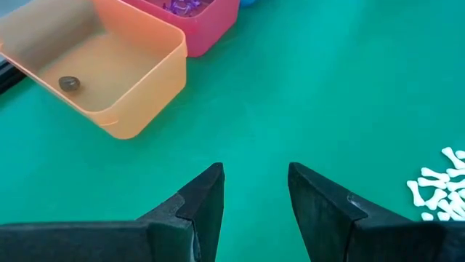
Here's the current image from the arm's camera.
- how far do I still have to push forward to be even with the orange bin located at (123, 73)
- 21.4 cm
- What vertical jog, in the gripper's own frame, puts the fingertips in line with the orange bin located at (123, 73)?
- 2.4 cm up
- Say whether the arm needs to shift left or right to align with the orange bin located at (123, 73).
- left
